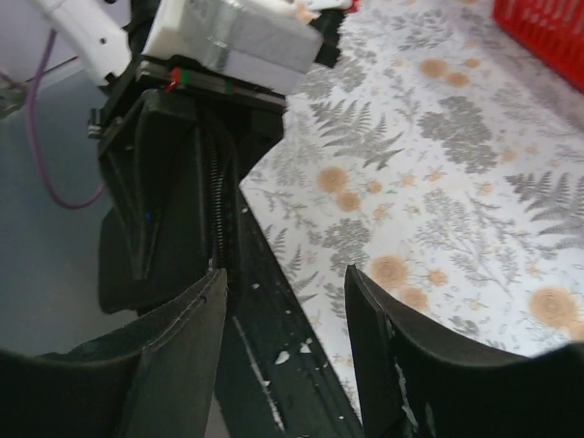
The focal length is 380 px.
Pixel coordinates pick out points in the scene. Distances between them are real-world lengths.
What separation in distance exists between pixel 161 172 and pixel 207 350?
0.106m

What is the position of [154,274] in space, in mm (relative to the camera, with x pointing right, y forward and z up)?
(-77, 211, -31)

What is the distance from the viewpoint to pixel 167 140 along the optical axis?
0.174 meters

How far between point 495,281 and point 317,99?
35.1cm

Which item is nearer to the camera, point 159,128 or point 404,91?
point 159,128

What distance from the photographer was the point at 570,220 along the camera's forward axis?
433 millimetres

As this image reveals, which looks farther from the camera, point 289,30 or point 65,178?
point 65,178

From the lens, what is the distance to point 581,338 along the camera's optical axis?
37.9 centimetres

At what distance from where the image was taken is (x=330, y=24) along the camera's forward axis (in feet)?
0.470

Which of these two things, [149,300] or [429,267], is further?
[429,267]

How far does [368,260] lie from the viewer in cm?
45.4

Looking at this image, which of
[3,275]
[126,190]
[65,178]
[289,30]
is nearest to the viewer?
[289,30]

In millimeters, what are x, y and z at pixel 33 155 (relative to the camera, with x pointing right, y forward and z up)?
(-436, 634, 108)

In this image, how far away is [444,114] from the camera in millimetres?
526

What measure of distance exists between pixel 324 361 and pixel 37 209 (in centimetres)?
49.5

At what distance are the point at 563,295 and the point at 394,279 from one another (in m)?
0.174

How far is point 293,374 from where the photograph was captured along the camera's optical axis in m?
0.414

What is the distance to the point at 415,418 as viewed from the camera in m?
0.067

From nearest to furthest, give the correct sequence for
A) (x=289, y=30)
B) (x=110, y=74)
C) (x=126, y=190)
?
(x=289, y=30) → (x=126, y=190) → (x=110, y=74)

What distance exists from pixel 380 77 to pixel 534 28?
207 millimetres

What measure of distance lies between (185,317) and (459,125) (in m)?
0.514

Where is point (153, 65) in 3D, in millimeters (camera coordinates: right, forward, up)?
(-60, 165, 67)

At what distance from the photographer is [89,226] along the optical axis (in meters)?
0.550
